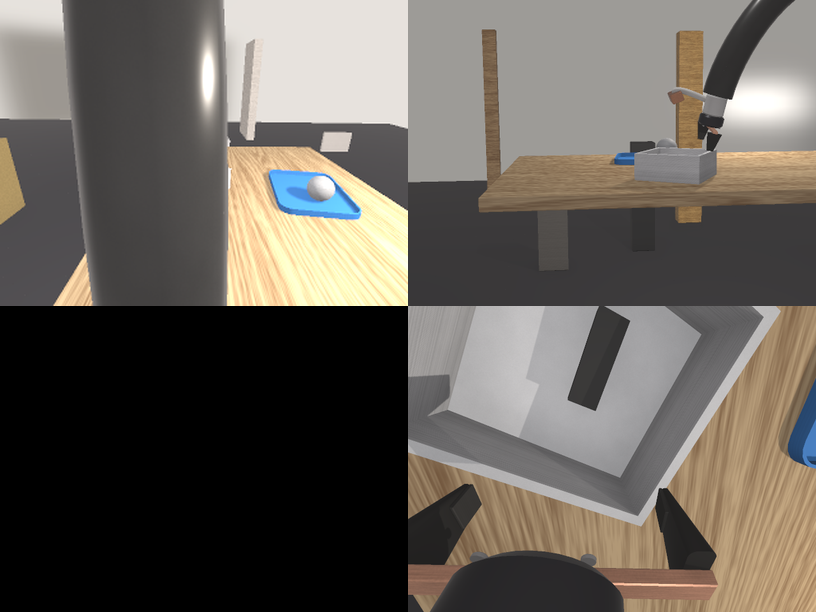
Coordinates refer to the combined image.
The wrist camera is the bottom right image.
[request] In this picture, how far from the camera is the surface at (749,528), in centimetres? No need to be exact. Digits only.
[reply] 27
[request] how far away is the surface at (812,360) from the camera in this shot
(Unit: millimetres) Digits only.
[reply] 197
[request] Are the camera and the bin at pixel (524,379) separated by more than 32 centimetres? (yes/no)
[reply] No
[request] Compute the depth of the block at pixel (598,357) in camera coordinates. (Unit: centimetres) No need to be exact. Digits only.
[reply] 14
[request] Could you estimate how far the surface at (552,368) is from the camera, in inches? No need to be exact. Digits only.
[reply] 6
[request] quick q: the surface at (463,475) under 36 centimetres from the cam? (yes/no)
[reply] Yes
